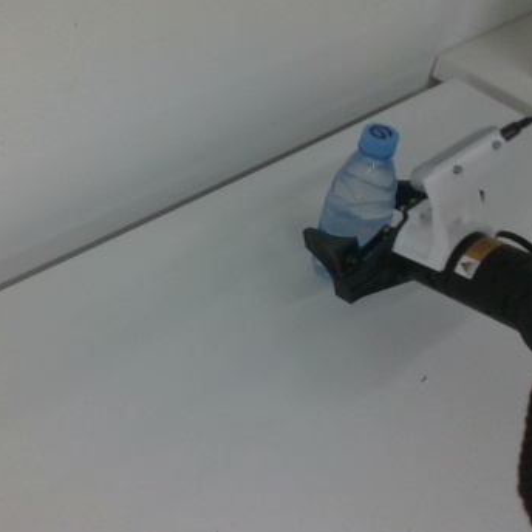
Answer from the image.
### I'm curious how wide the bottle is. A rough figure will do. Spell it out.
Five centimetres.

